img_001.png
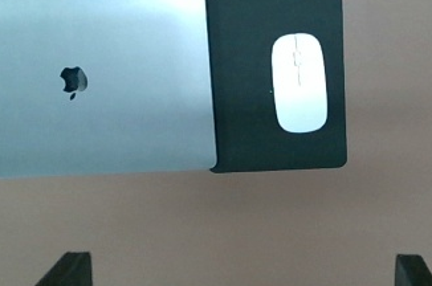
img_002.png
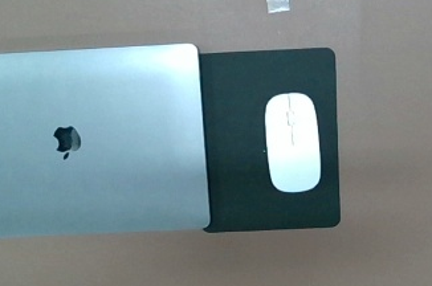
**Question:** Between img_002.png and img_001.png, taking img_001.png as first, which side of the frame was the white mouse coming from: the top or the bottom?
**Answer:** the top

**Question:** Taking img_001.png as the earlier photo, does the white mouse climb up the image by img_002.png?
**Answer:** no

